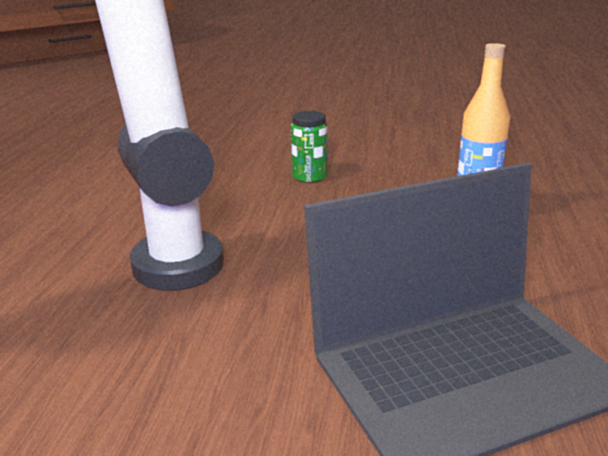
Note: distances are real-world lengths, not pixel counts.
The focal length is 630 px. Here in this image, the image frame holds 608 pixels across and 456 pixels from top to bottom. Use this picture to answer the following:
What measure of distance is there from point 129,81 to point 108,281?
12.53 inches

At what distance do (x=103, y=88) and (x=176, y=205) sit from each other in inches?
48.73

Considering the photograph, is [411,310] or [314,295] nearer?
[314,295]

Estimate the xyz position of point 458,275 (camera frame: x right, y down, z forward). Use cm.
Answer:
(20.4, 6.3, 82.9)

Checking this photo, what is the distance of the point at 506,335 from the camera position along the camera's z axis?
2.646 feet

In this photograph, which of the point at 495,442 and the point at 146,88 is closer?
the point at 495,442

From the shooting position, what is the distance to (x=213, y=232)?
110.0 cm

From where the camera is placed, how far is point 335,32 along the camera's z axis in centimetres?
272.8

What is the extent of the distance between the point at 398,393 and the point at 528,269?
374 mm

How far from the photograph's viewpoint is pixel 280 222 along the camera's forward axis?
1.128m

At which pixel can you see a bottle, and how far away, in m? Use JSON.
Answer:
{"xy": [485, 119], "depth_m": 1.029}

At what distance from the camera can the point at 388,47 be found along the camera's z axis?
2.449m

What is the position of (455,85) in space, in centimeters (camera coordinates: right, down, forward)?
(46.7, -44.1, 193.7)

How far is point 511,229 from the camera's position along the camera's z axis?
83.9cm

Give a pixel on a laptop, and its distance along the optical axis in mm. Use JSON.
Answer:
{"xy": [443, 319], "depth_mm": 841}

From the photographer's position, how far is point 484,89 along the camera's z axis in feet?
3.378

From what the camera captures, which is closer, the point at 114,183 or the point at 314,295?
the point at 314,295

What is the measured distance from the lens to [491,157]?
1.056 metres

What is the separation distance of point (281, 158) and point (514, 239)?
67.8 cm

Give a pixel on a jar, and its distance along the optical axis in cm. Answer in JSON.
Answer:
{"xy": [309, 146], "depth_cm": 124.3}
